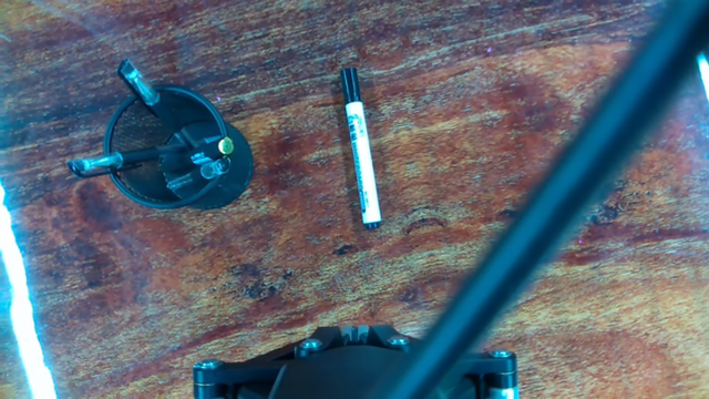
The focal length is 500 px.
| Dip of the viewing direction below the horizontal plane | 86 degrees |
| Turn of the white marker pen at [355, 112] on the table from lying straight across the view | 81 degrees |
